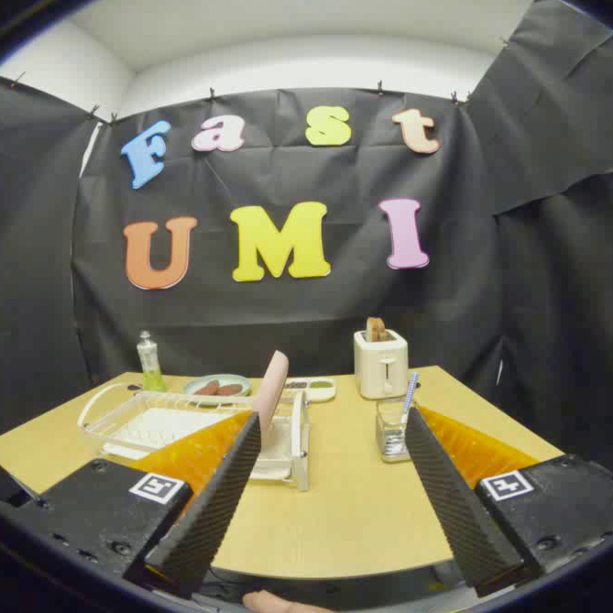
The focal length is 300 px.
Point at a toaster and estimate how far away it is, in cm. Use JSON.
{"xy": [381, 356], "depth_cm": 71.3}
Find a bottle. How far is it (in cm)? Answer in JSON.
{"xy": [148, 349], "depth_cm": 73.9}
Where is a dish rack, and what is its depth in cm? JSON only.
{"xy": [157, 418], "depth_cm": 54.5}
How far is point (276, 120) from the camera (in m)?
1.018
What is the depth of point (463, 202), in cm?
108.5
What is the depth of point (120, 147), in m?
0.933
